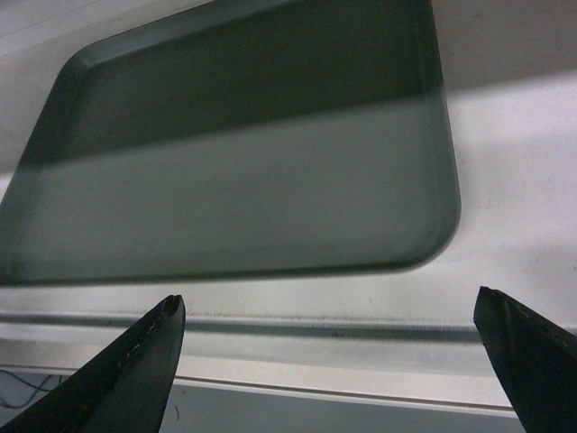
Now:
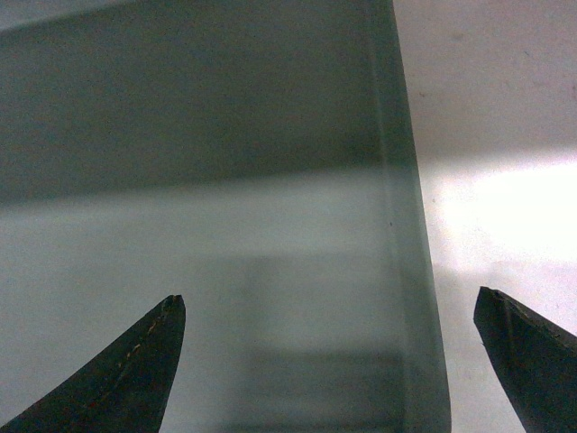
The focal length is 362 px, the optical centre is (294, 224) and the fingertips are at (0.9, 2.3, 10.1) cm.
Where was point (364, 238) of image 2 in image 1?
[411, 137]
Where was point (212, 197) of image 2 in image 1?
[316, 121]
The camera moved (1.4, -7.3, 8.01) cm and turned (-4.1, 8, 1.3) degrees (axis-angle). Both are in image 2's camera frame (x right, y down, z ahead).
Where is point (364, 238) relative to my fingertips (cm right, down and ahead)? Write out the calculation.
In image 1: (411, 137)
Lens distortion: small
With the camera's turn undone = (411, 137) rotated by (4.1, -8, -1.3) degrees = (357, 110)
Parallax in y = 110 - 238 = -128 px
Pixels from centre = 110 - 224 = -114 px
Depth = (focal length * move down - pixels from centre * move ahead) / parallax = (362 * (-7.3) - (-114) * 8.01) / (-128) = (-2642.6 - (-913.14)) / (-128) = -1729.46 / (-128) = 13.5 cm
Right of the camera = (x - centre x) * depth / focal length = (364 - 294) * 13.5 / 362 = 2.6 cm
Down from the camera = (y - centre y) * depth / focal length = (238 - 224) * 13.5 / 362 = 0.5 cm
Offset = (right, down, depth) - fingertips = (2.6, 0.5, 13.5) - (0.9, 2.3, 10.1) = (1.7, -1.8, 3.4) cm
Would the fingertips close on that exact spot? no
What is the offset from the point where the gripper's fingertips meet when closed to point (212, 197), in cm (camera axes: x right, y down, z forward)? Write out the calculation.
In image 1: (316, 121)
Lens distortion: small
With the camera's turn undone = (316, 121) rotated by (4.1, -8, -1.3) degrees = (263, 92)
Parallax in y = 92 - 197 = -105 px
Pixels from centre = 92 - 224 = -132 px
Depth = (focal length * move down - pixels from centre * move ahead) / parallax = (362 * (-7.3) - (-132) * 8.01) / (-105) = (-2642.6 - (-1057.32)) / (-105) = -1585.28 / (-105) = 15.1 cm
Right of the camera = (x - centre x) * depth / focal length = (212 - 294) * 15.1 / 362 = -3.4 cm
Down from the camera = (y - centre y) * depth / focal length = (197 - 224) * 15.1 / 362 = -1.1 cm
Offset = (right, down, depth) - fingertips = (-3.4, -1.1, 15.1) - (0.9, 2.3, 10.1) = (-4.3, -3.4, 5.0) cm
Would the fingertips close on that exact spot? no
